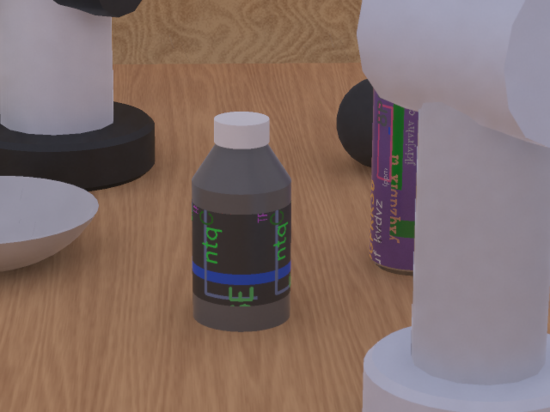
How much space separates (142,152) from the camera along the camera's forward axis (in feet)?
4.02

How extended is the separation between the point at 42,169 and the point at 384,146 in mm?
274

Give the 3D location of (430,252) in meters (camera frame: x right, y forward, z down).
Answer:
(0.071, 0.800, 0.021)

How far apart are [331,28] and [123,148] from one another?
506 millimetres

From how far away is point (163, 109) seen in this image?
1.42m

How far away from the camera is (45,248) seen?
3.368 feet

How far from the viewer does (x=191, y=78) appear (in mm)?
1521

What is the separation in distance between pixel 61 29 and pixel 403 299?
0.33 m

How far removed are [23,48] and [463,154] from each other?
500 mm

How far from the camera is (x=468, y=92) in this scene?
2.468 ft

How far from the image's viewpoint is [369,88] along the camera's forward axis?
1.23m

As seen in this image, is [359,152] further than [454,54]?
Yes

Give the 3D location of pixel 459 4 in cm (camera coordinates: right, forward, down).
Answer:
(7.9, 75.1, -8.6)

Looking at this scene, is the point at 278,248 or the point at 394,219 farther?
the point at 394,219

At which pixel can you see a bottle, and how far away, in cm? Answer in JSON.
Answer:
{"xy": [241, 229], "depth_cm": 94.1}

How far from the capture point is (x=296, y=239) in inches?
43.72

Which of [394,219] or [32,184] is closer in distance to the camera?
[394,219]

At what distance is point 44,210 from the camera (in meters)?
1.11
